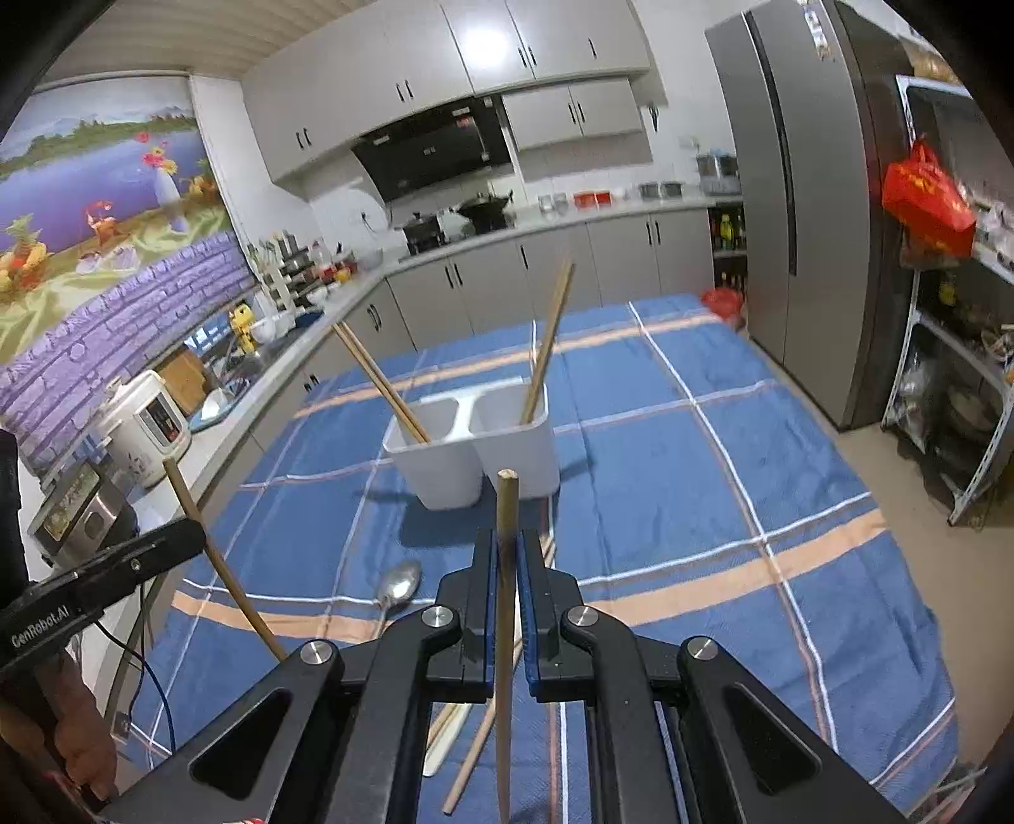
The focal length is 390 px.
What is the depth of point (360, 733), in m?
0.047
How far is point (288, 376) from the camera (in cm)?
114.3
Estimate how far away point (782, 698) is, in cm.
16.3
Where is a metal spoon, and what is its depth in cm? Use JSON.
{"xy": [399, 582], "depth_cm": 33.5}
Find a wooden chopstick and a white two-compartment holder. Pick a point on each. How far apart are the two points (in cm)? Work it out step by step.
Wooden chopstick: at (564, 276), depth ≈ 32.9 cm
White two-compartment holder: at (473, 430), depth ≈ 34.8 cm
Difference across the image ≈ 16.3 cm
Depth difference = 34.8 − 32.9 = 1.9 cm
Total distance = √(difference across the image² + depth difference²) = √(16.3² + 1.9²) = 16.4 cm
